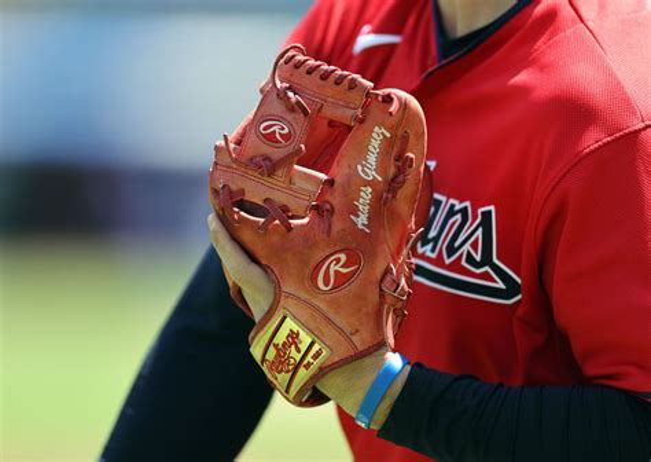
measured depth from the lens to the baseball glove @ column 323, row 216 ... 1.35 metres
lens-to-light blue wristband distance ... 1.33 metres
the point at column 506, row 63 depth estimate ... 1.43 metres
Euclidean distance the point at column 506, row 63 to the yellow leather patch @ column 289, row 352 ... 0.31 metres
